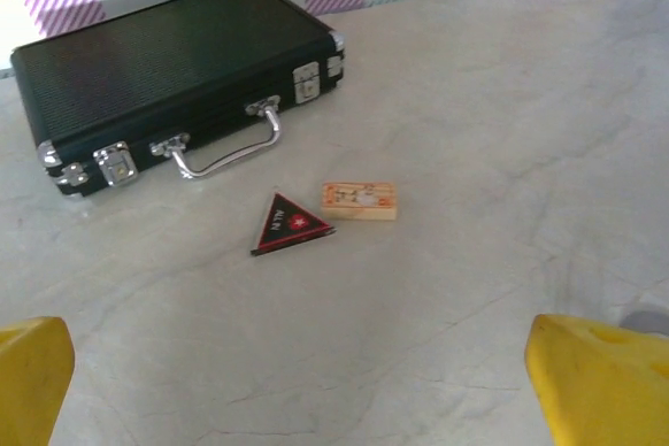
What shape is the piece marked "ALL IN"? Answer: It is triangular.
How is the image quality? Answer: The image is a little soft and grainy, but the objects are easy to make out.
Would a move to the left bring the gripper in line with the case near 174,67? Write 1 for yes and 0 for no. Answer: 1
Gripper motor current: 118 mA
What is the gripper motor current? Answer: The gripper motor current is 118 mA.
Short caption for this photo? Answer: Black case and small items on a marble-look surface
